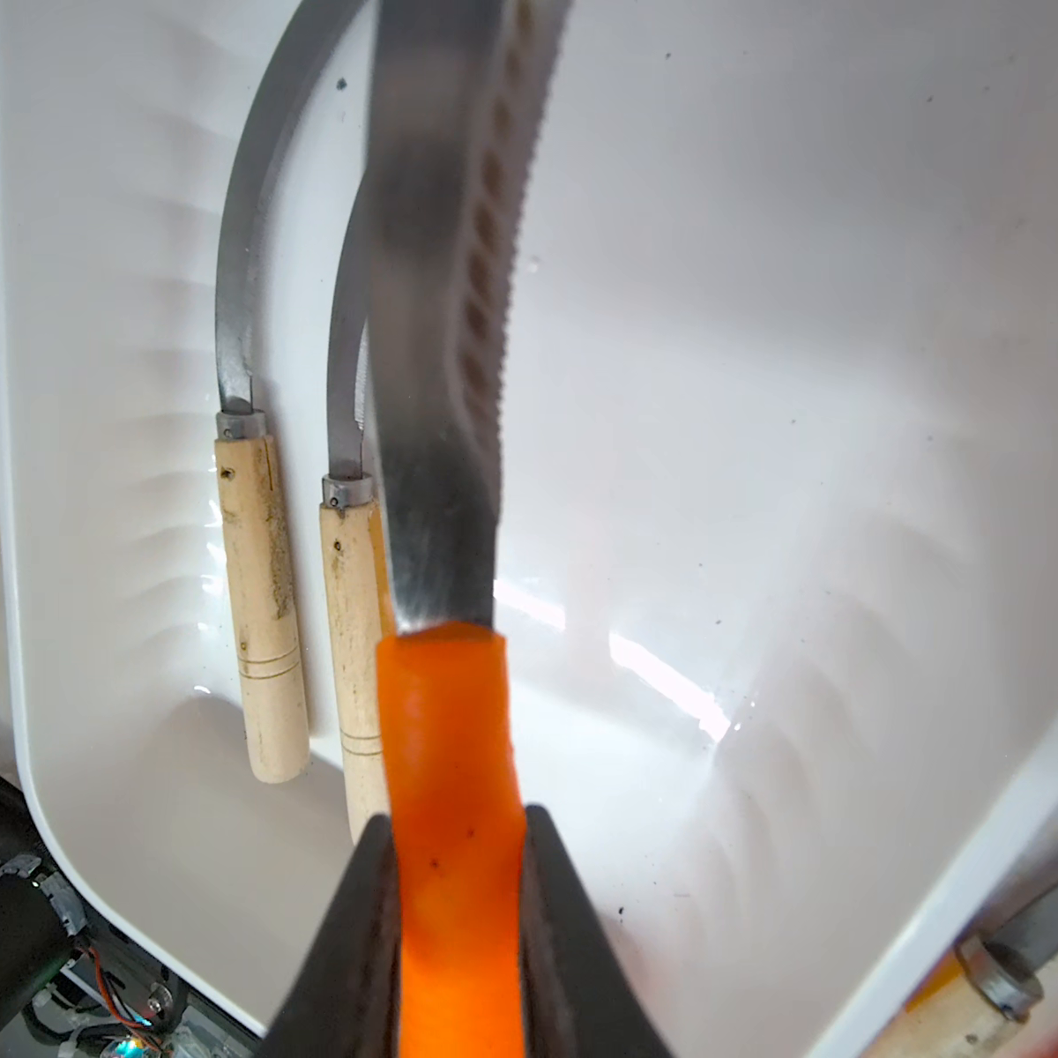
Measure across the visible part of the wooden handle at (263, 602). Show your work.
Physical size ≈ 12.5 cm
Edge pixels: (245, 440), (283, 781)
Size in pixels = √((283 − 245)² + (781 − 440)²) = 343 px
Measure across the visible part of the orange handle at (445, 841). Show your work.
Physical size ≈ 1.7 cm
Edge pixels: (395, 844), (524, 837)
Size in pixels = √((524 − 395)² + (844 − 837)²) = 129 px
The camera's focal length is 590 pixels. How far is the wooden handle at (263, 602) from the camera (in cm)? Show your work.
Depth = focal length × physical size ÷ size in pixels = 590 × 12.5 ÷ 343 = 21.5 cm
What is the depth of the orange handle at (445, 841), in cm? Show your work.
Depth = focal length × physical size ÷ size in pixels = 590 × 1.7 ÷ 129 = 7.8 cm
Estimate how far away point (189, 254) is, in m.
0.202
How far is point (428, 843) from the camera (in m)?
0.078
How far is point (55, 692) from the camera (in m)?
0.211
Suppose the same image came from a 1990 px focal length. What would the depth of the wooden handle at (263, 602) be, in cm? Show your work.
Depth = focal length × physical size ÷ size in pixels = 1990 × 12.5 ÷ 343 = 72.5 cm
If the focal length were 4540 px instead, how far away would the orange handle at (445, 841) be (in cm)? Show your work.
Depth = focal length × physical size ÷ size in pixels = 4540 × 1.7 ÷ 129 = 59.8 cm
